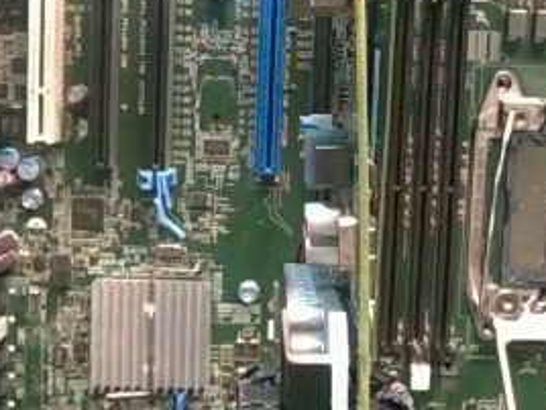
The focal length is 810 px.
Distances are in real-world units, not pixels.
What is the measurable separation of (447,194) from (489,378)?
75 mm

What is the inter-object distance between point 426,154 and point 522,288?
64 millimetres

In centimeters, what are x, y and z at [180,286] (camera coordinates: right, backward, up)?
(-3.5, -30.6, -3.0)

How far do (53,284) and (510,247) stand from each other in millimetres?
173

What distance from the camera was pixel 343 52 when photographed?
0.962 ft

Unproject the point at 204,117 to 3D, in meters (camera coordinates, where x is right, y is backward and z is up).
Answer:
(-0.025, -0.299, 0.033)

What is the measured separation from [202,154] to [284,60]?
46mm

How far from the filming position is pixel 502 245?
0.306m

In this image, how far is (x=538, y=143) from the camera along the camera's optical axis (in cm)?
29.9

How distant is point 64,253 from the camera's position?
0.305 metres

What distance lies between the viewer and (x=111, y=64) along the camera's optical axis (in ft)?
0.965

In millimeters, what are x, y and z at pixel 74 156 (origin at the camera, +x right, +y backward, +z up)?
(-74, -300, 19)

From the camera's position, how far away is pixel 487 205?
0.997 ft

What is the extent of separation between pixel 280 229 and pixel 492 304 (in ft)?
0.279

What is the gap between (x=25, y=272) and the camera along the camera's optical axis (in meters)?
0.306

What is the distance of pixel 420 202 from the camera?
11.86 inches

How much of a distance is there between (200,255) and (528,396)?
14.0 cm

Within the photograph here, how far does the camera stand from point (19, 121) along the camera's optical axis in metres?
0.295
